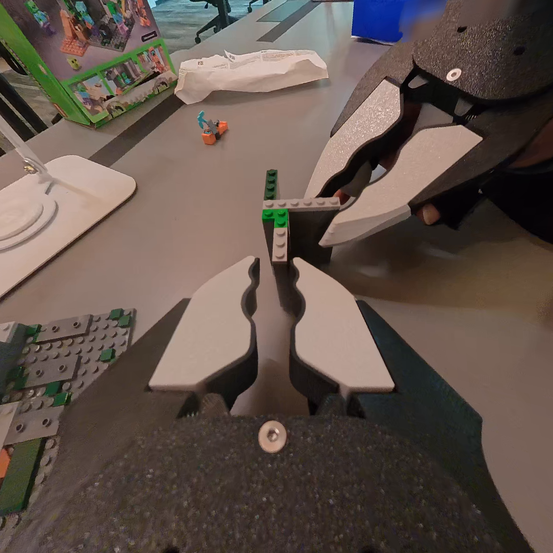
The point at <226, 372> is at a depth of 6.6 cm.
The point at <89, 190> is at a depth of 27.7 cm.
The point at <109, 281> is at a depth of 20.8 cm.
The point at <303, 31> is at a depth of 57.5 cm.
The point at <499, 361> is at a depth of 14.8 cm.
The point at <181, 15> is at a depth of 365.8 cm.
